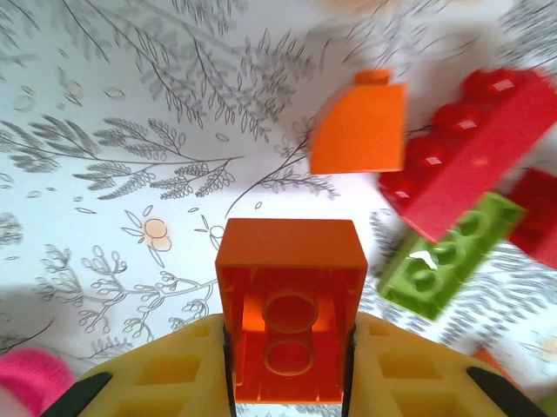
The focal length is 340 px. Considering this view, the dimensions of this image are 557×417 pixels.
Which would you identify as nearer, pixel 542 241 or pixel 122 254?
pixel 542 241

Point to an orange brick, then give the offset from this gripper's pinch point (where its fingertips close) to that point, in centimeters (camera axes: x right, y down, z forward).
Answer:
(291, 305), offset (0.0, -1.2, -1.5)

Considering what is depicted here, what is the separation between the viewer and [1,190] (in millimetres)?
155

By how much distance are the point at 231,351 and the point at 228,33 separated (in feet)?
0.376

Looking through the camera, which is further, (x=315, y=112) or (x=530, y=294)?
(x=530, y=294)

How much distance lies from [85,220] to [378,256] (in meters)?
0.140

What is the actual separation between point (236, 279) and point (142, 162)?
0.097 metres

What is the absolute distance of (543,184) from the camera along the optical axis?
134 millimetres

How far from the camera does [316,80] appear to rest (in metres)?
0.136

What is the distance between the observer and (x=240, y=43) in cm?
13.2

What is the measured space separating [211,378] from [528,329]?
0.605 ft

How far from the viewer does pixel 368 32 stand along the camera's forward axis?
0.129m

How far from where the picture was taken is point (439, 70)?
0.133 meters

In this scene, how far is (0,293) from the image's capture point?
175 mm

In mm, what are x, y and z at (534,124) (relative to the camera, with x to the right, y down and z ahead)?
(83, -28, 110)

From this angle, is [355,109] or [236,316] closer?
[236,316]

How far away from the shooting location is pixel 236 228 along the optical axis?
8.3cm

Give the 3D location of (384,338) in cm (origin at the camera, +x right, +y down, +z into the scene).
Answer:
(2.3, 2.9, 7.5)
